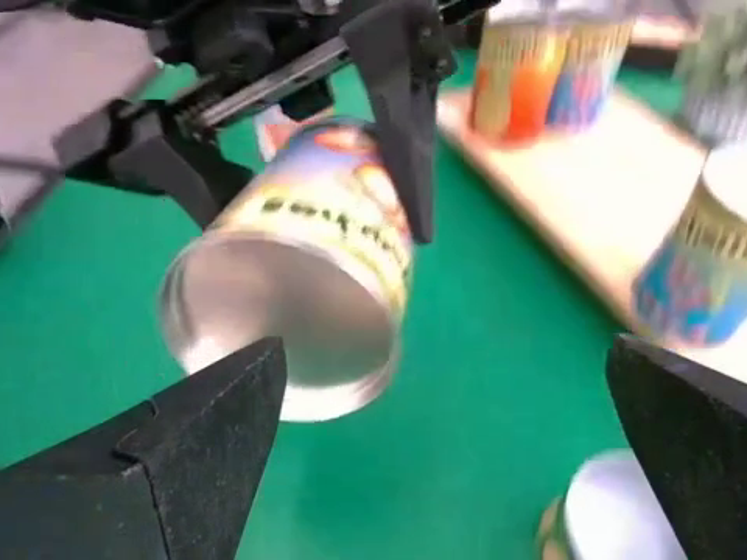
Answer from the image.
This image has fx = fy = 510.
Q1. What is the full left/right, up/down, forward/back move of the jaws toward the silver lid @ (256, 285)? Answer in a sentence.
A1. That's 0.052 m to the left, 0.006 m up and 0.031 m forward.

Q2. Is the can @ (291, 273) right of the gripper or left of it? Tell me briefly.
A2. Left, judging by the image.

